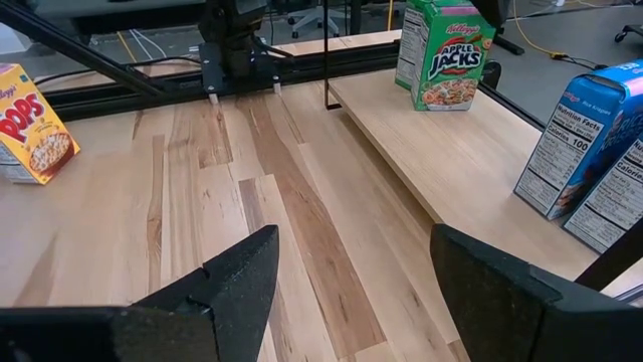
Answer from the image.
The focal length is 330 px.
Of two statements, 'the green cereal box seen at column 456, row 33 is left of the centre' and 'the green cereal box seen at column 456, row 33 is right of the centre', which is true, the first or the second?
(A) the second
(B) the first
A

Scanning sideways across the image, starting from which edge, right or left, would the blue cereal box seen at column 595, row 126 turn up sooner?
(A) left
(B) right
B

